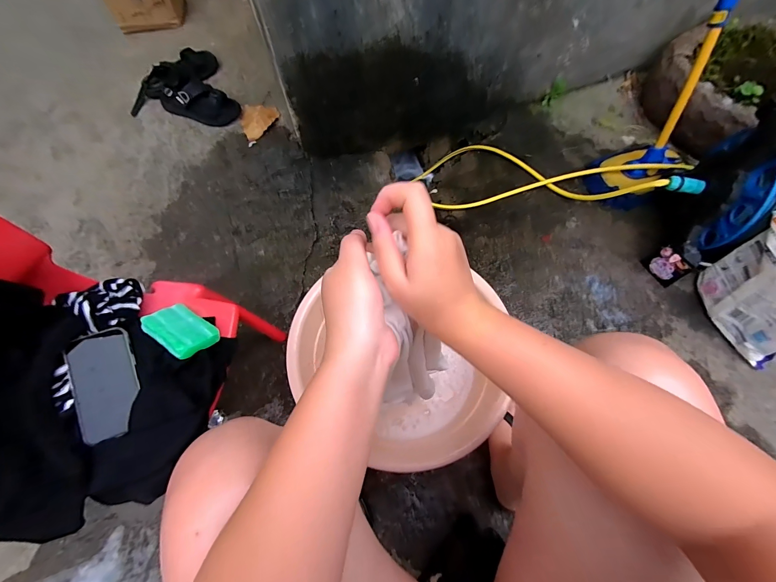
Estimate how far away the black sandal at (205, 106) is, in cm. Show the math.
Opposite edges: (162, 90), (239, 116)
Actual span across the view ≈ 25.4 cm
Span in pixels = √((239 - 162)² + (116 - 90)²) = 81 px
Focal length ≈ 330 px
Distance from the camera = focal length × actual span / span in pixels = 330 × 25.4 / 81 = 103.5 cm
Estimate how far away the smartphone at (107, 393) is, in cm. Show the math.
Opposite edges: (94, 333), (116, 437)
Actual span across the view ≈ 14.9 cm
Span in pixels = √((116 - 94)² + (437 - 333)²) = 106 px
Distance from the camera = focal length × actual span / span in pixels = 330 × 14.9 / 106 = 46.4 cm
